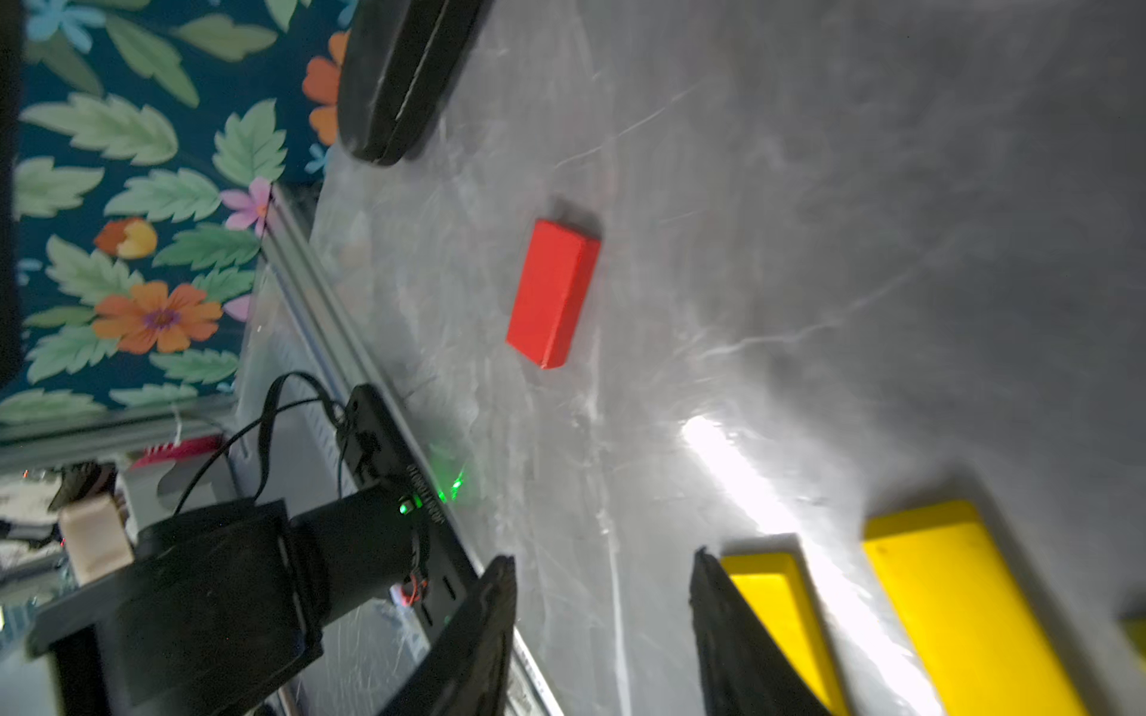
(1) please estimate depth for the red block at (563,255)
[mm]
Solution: Looks like 173 mm.
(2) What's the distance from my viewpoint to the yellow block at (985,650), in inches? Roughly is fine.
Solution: The camera is 4 in from the yellow block at (985,650).
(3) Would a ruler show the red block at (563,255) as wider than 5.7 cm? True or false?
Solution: false
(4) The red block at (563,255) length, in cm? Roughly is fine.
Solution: Roughly 6 cm at its longest.
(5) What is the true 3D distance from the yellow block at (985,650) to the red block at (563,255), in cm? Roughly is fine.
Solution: Looks like 18 cm.
